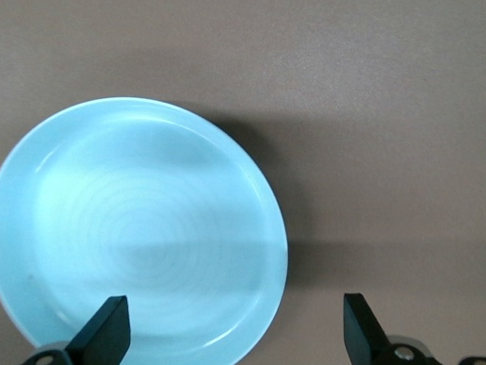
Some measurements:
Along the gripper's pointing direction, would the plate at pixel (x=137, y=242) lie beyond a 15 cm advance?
No.
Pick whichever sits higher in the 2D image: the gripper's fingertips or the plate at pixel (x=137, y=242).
The plate at pixel (x=137, y=242).
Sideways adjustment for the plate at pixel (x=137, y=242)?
Left by 7.0 cm.
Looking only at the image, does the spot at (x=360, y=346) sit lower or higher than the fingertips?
Lower.
